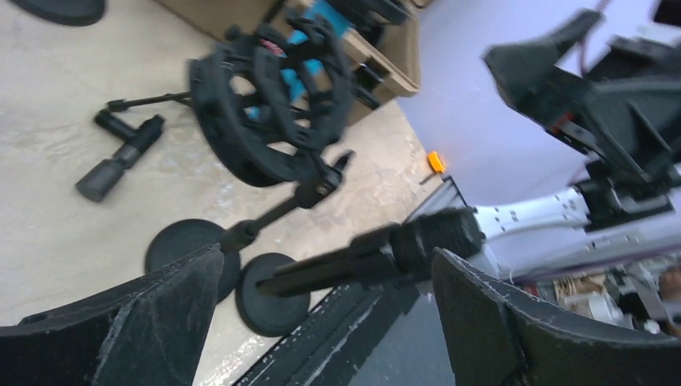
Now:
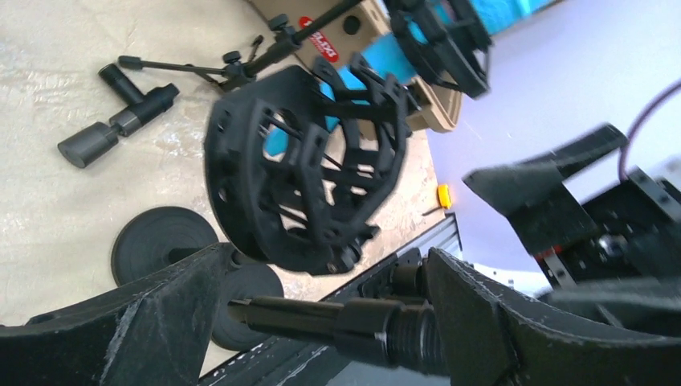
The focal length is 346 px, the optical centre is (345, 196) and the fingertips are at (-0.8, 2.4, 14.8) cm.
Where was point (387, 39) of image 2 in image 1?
[318, 3]
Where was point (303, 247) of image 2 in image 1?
[287, 159]
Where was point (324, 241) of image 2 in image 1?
[299, 143]
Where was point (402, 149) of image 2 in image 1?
[347, 75]
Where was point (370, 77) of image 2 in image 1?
[303, 22]
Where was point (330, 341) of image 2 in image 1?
[346, 275]
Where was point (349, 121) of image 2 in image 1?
[301, 69]
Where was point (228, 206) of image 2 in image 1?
[220, 141]
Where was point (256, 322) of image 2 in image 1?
[285, 288]
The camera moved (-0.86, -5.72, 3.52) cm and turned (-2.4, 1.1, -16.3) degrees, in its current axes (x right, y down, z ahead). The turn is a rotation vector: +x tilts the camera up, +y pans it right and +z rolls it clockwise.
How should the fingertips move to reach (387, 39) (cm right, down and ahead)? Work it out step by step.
Same point in image 1: (318, 3)
Lens distortion: small
With the camera's turn undone = (318, 3) rotated by (2.4, -1.1, 16.3) degrees = (369, -17)
Disparity in y = -17 - 39 = -56 px
Pixels from centre = -17 - 196 = -213 px
Depth = (focal length × move down - pixels from centre × move ahead) / disparity = (346 × (-5.72) - (-213) × 3.52) / (-56) = (-1979.12 - (-749.76)) / (-56) = -1229.36 / (-56) = 22.0 cm
Right of the camera = (x - centre x) × depth / focal length = (387 - 345) × 22.0 / 346 = 2.7 cm
Down from the camera = (y - centre y) × depth / focal length = (39 - 196) × 22.0 / 346 = -10.0 cm
From the fingertips = (right, down, depth) - fingertips = (2.7, -10.0, 22.0) - (-0.8, 2.4, 14.8) = (3.5, -12.4, 7.2) cm
Would the fingertips close on that exact spot? no
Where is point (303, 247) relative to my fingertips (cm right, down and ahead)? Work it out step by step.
Same point in image 1: (287, 159)
Lens distortion: small
With the camera's turn undone = (287, 159) rotated by (2.4, -1.1, 16.3) degrees = (295, 128)
Disparity in y = 128 - 247 = -119 px
Pixels from centre = 128 - 196 = -68 px
Depth = (focal length × move down - pixels from centre × move ahead) / disparity = (346 × (-5.72) - (-68) × 3.52) / (-119) = (-1979.12 - (-239.36)) / (-119) = -1739.76 / (-119) = 14.6 cm
Right of the camera = (x - centre x) × depth / focal length = (303 - 345) × 14.6 / 346 = -1.8 cm
Down from the camera = (y - centre y) × depth / focal length = (247 - 196) × 14.6 / 346 = 2.2 cm
From the fingertips = (right, down, depth) - fingertips = (-1.8, 2.2, 14.6) - (-0.8, 2.4, 14.8) = (-1.0, -0.2, -0.2) cm
Would the fingertips close on that exact spot? yes
